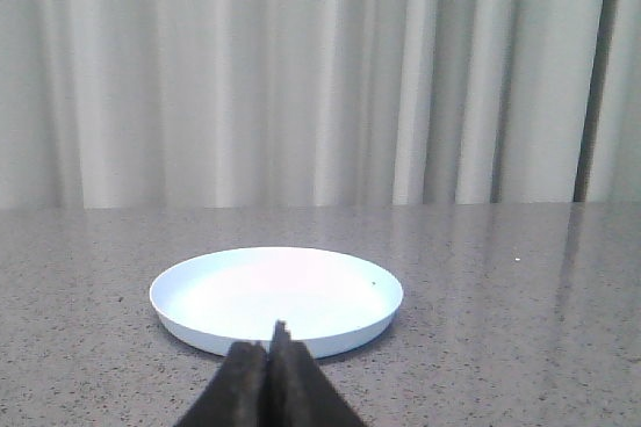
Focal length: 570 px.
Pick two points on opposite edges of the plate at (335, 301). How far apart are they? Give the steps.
Actual size ≈ 17.7 cm
Edge pixels: (150, 298), (399, 304)
Size in pixels = √((399 − 150)² + (304 − 298)²) = 249 px
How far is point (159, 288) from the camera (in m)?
0.426
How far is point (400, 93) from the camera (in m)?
0.741
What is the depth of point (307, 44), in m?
0.714
